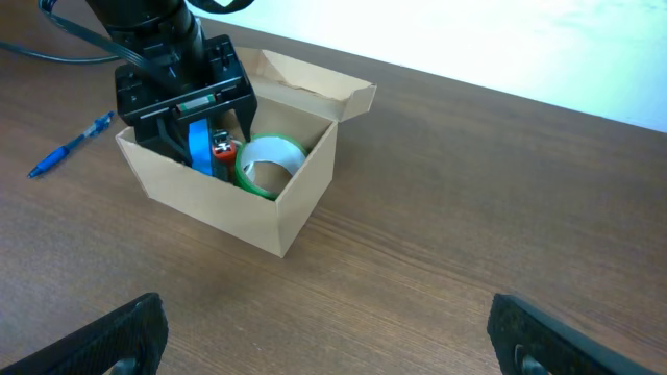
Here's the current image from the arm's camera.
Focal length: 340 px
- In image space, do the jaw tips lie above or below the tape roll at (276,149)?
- below
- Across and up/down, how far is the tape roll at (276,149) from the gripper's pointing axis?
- 6.9 cm to the left and 6.1 cm down
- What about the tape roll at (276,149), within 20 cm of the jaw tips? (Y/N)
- N
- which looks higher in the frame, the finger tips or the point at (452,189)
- the point at (452,189)
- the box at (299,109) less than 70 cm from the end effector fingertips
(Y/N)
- Y
